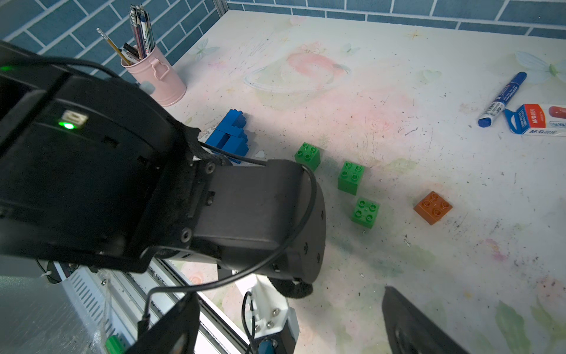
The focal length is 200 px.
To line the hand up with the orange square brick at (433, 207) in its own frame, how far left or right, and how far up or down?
Right: 20.5 centimetres / down: 6.6 centimetres
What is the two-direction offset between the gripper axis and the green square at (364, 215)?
Right: 11.5 centimetres / down: 8.6 centimetres
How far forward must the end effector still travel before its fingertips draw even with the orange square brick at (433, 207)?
Approximately 17.5 centimetres
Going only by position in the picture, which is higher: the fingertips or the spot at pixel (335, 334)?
The fingertips
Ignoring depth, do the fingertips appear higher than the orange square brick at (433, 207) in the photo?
No
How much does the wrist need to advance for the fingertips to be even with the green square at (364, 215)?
Approximately 18.4 centimetres
